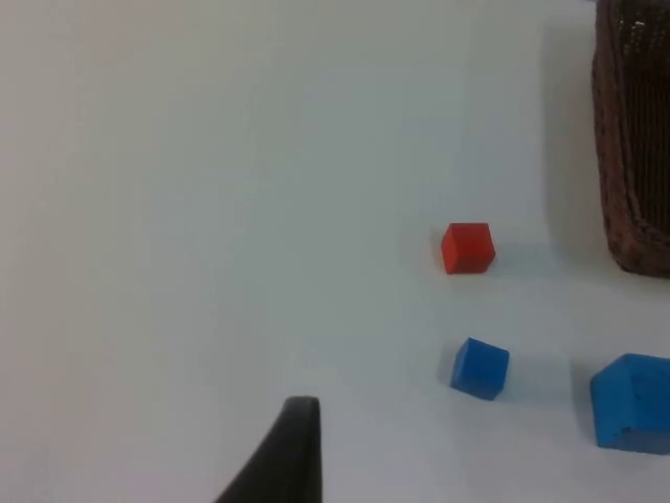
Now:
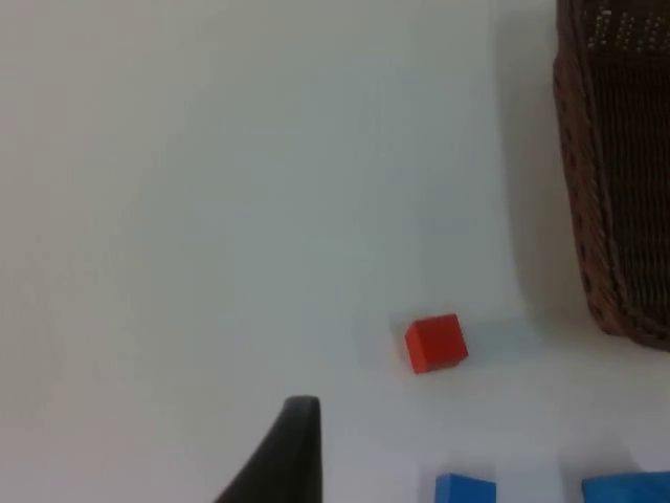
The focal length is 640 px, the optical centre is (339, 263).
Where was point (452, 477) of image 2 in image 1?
[470, 340]
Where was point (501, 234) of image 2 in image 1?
[535, 183]
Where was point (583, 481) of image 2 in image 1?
[592, 378]
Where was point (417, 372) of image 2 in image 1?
[448, 272]
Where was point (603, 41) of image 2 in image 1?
[637, 49]
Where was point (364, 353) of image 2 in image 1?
[405, 251]
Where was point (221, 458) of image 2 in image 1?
[274, 305]
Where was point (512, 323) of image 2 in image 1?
[537, 249]
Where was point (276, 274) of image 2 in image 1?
[338, 182]
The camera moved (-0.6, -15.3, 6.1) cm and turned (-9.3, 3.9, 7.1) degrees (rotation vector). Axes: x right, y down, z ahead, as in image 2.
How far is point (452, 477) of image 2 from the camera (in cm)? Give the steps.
Same point in image 1: (470, 340)
Lens distortion: small
Without the rotation = (470, 340) rotated by (9.3, -3.9, -7.1) degrees = (427, 222)
Disparity in y = 222 - 477 = -255 px
Pixels from centre = 222 - 263 = -41 px
Depth = (focal length * move down - pixels from centre * move ahead) / disparity = (640 * (-15.3) - (-41) * 6.1) / (-255) = (-9792 - (-250.1)) / (-255) = -9541.9 / (-255) = 37.4 cm
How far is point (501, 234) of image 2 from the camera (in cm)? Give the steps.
Same point in image 1: (535, 183)
Lens distortion: small
Without the rotation = (535, 183) rotated by (9.3, -3.9, -7.1) degrees = (477, 55)
Disparity in y = 55 - 234 = -179 px
Pixels from centre = 55 - 263 = -208 px
Depth = (focal length * move down - pixels from centre * move ahead) / disparity = (640 * (-15.3) - (-208) * 6.1) / (-179) = (-9792 - (-1268.8)) / (-179) = -8523.2 / (-179) = 47.6 cm
